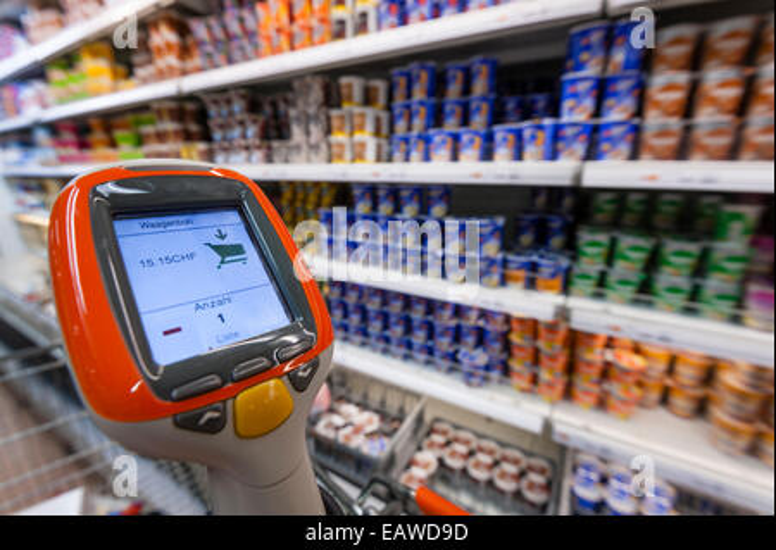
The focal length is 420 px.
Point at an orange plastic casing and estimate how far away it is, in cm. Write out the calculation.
Location: (97, 312)
Edges: (49, 257), (280, 375)
Size in the image = sqrt((280 - 49)^2 + (375 - 257)^2) = 259 px
Actual size: about 8.0 cm
Depth = focal length * actual size / size in the image = 420 * 8.0 / 259 = 13.0 cm
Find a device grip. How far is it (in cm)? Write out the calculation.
Location: (268, 497)
Edges: (211, 495), (319, 493)
Size in the image = sqrt((319 - 211)^2 + (495 - 493)^2) = 108 px
Actual size: about 4.0 cm
Depth = focal length * actual size / size in the image = 420 * 4.0 / 108 = 15.6 cm
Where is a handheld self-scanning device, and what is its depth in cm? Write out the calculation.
Location: (194, 326)
Edges: (111, 168), (294, 512)
Size in the image = sqrt((294 - 111)^2 + (512 - 168)^2) = 390 px
Actual size: about 13.7 cm
Depth = focal length * actual size / size in the image = 420 * 13.7 / 390 = 14.8 cm
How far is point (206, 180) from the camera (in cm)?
16.4
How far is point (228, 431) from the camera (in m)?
0.14
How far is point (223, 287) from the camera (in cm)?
15.7
